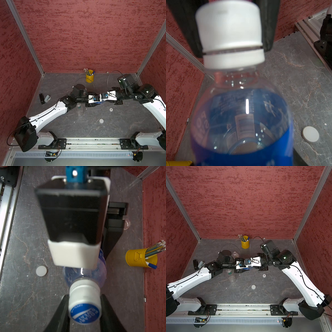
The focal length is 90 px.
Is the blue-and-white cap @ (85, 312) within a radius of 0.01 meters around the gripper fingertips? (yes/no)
no

